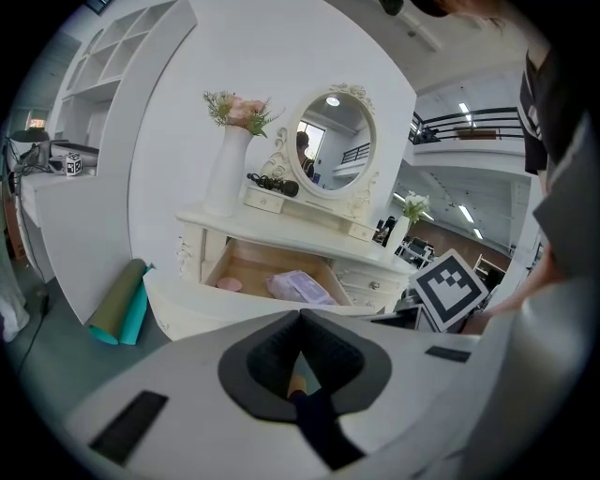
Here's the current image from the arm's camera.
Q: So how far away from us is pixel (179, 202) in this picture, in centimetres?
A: 63.0
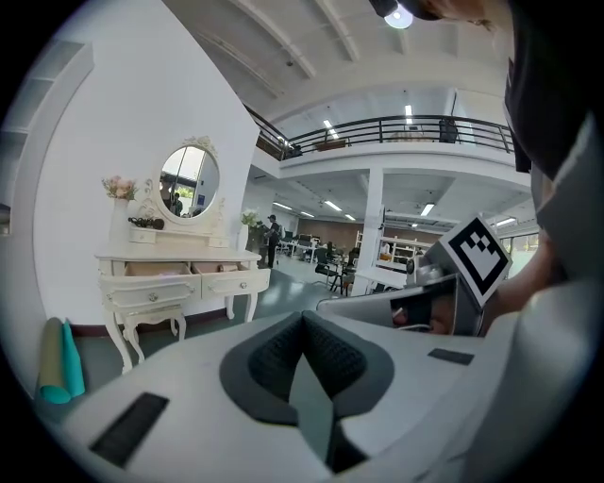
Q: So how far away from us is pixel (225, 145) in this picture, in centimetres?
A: 101.9
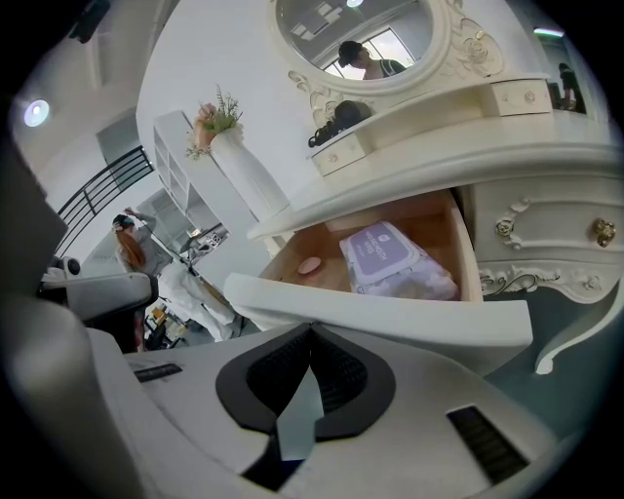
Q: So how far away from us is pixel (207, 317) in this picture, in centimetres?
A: 121.9
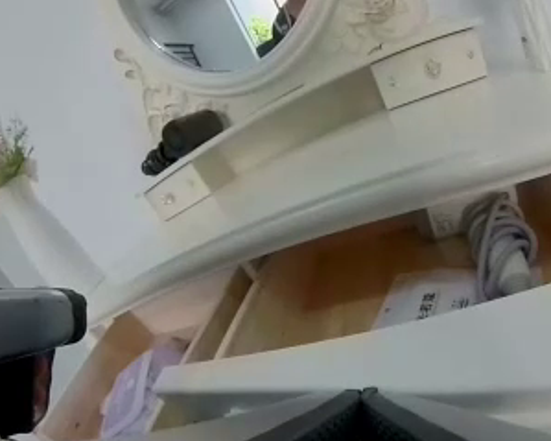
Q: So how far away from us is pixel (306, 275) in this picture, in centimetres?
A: 34.4
